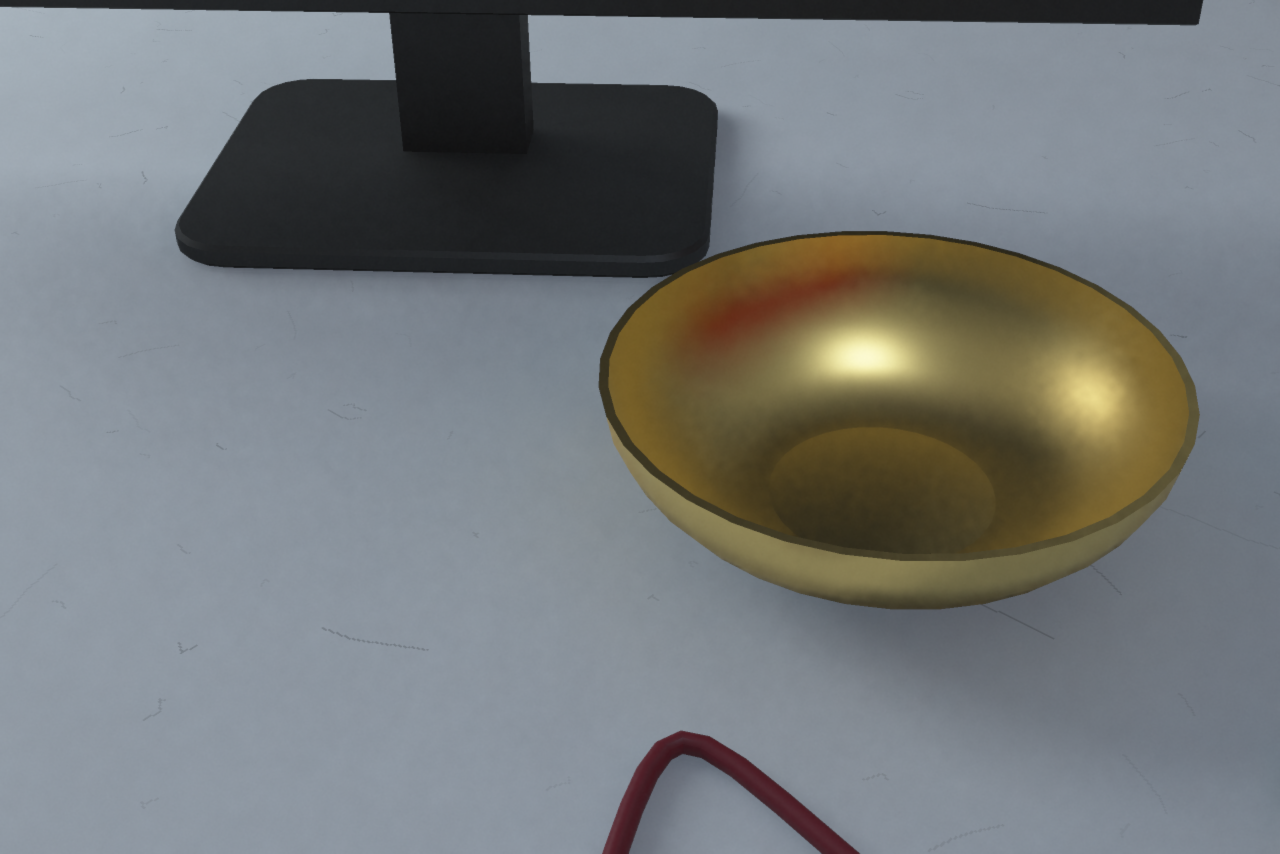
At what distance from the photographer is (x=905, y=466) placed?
1.761 ft

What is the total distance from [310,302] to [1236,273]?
36.5cm

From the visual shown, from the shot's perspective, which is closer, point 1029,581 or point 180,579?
point 1029,581

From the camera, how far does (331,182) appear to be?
69.7 cm

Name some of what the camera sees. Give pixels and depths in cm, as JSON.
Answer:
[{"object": "monitor", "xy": [498, 148], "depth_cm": 71.7}]

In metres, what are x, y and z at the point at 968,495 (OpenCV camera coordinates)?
(0.106, 0.022, 0.524)

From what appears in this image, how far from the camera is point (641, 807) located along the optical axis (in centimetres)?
41.8

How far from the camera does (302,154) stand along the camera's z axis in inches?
28.32

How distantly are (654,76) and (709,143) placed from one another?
0.102 metres

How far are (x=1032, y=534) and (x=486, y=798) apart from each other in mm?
191

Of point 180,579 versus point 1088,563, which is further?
point 180,579

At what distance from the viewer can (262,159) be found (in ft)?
2.348

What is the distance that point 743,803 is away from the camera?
0.425m

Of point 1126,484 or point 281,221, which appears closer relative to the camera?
point 1126,484

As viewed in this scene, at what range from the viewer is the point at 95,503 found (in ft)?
1.744

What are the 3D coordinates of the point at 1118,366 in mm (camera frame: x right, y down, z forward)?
(155, -20, 529)

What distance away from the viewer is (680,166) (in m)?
0.706

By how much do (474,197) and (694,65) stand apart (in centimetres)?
18.9
